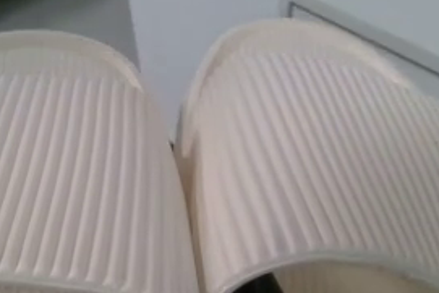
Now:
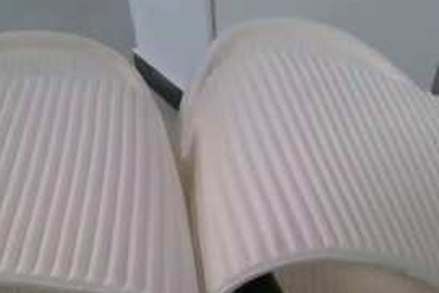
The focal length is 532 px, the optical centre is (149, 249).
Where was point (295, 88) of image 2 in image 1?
moved
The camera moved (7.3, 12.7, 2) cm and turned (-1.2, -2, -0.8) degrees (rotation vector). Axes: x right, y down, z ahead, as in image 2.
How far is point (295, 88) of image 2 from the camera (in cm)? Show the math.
In image 1: it moved, so can't triangulate
Depth by eye: about 11.7 cm
